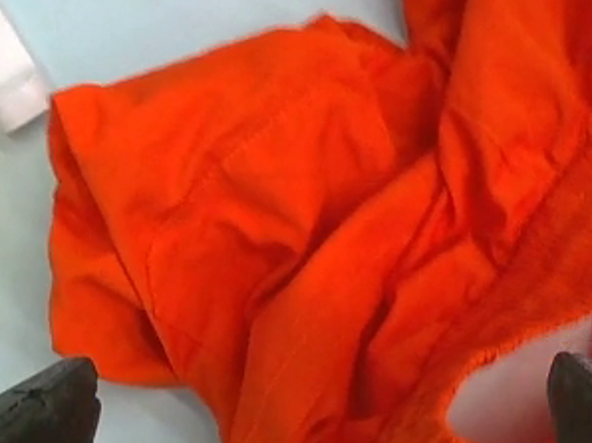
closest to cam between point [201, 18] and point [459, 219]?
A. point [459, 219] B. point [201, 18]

A. point [459, 219]

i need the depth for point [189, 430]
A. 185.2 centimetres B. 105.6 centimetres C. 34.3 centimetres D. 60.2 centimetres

C. 34.3 centimetres

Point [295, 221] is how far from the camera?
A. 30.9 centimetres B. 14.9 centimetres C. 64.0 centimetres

A. 30.9 centimetres

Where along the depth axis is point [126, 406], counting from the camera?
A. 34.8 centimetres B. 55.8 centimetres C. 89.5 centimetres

A. 34.8 centimetres

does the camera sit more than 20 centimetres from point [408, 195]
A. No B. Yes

B. Yes

